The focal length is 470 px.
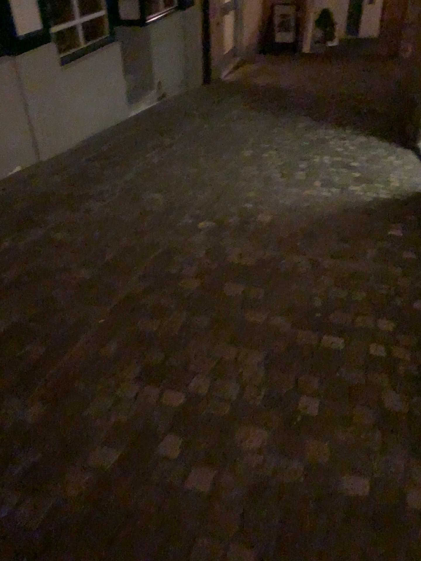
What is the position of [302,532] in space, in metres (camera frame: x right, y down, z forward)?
(0.25, 0.68, 1.23)

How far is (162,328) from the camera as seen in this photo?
6.59 feet

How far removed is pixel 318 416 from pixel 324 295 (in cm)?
80

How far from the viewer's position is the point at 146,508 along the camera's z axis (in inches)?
50.7

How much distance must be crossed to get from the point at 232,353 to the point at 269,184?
6.78 ft

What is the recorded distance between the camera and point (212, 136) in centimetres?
475

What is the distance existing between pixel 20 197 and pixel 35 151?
2.01 feet

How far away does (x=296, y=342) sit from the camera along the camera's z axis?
6.42ft

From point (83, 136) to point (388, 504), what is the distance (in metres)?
3.92

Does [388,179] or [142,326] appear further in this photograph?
[388,179]

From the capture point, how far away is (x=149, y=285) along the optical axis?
91.5 inches

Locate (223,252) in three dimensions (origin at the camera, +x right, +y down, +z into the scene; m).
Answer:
(0.08, -0.13, 2.63)

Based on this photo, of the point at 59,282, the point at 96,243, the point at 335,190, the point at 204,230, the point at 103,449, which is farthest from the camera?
the point at 335,190

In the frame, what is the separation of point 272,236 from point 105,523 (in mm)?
1915

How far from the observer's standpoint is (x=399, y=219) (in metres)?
3.11

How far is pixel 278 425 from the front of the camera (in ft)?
5.11

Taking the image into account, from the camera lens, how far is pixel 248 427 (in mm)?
1546

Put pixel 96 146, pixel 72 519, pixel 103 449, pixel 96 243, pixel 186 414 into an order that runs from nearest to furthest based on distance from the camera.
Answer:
pixel 72 519, pixel 103 449, pixel 186 414, pixel 96 243, pixel 96 146

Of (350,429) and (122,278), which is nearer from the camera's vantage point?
(350,429)

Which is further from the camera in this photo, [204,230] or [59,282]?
[204,230]

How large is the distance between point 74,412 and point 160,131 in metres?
3.76

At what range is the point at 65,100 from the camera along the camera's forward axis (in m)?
3.97

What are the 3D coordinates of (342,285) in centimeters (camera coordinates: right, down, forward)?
(67, 5, 237)
